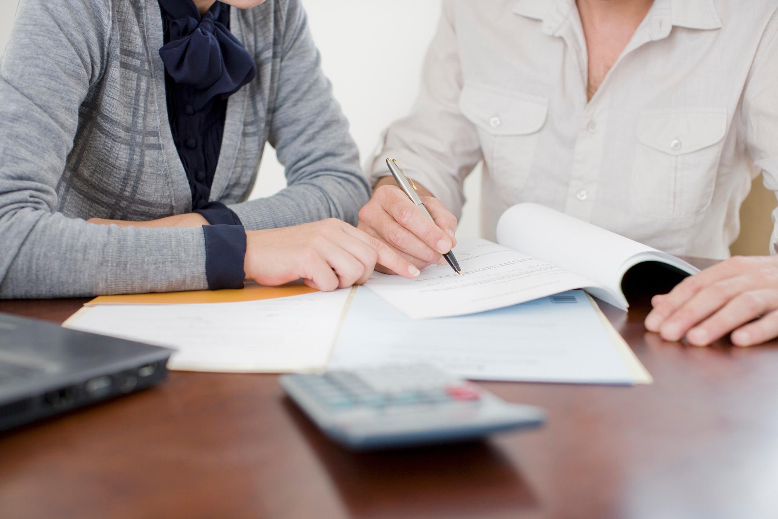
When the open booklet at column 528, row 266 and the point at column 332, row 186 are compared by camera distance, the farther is the point at column 332, row 186.
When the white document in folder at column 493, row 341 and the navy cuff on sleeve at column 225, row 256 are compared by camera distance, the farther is the navy cuff on sleeve.
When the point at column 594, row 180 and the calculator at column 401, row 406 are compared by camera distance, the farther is the point at column 594, row 180.
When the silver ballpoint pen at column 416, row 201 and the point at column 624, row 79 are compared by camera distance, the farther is the point at column 624, row 79.
